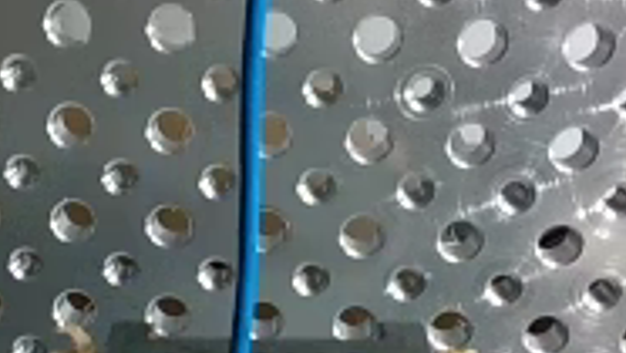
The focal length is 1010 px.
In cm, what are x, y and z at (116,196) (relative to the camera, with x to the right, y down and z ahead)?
(-4.0, 0.4, 20.6)

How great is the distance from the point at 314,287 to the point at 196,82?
5.0 centimetres

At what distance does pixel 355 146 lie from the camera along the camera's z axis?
205 mm

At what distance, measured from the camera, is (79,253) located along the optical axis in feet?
0.686

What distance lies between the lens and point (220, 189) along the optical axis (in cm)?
20.7

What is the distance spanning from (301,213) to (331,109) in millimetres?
22

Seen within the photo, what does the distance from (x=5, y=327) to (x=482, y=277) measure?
0.102m

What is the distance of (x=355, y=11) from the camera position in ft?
0.650

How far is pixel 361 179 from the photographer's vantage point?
0.678 feet

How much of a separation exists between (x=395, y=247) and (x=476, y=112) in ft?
0.104

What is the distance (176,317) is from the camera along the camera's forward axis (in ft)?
0.704

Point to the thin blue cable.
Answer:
[257,79]

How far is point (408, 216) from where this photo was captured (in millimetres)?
209

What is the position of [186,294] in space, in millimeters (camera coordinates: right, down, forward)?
(-27, 25, 212)

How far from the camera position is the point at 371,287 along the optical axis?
21.3 centimetres
